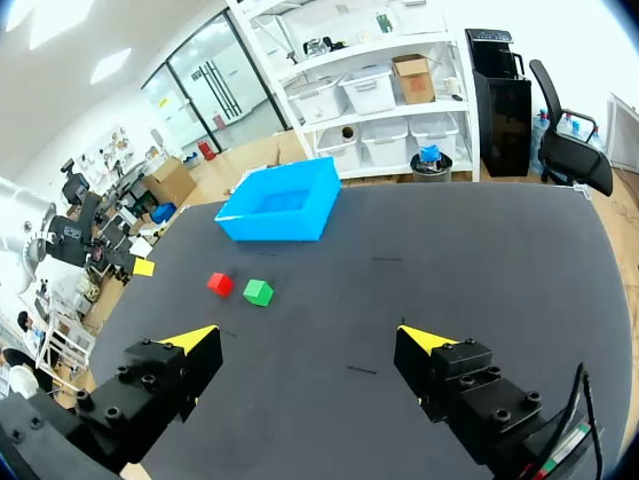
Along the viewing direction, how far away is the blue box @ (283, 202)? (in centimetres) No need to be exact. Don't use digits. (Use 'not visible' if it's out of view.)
Fifty-five centimetres

